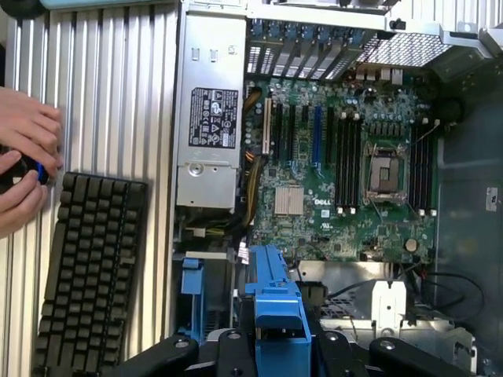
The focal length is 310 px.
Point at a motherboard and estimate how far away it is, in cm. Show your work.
Position in the image: (348, 182)
Edges: (339, 82), (339, 260)
Apparent size = 260 - 82 = 178 px
True size ~ 28.8 cm
Depth = focal length * true size / apparent size = 310 * 28.8 / 178 = 50.2 cm
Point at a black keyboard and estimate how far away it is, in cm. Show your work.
Position in the image: (97, 239)
Edges: (49, 272), (131, 286)
Apparent size = sqrt((131 - 49)**2 + (286 - 272)**2) = 83 px
True size ~ 12.2 cm
Depth = focal length * true size / apparent size = 310 * 12.2 / 83 = 45.6 cm
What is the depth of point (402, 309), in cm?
41.5
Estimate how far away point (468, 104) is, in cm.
45.2
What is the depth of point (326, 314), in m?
0.430
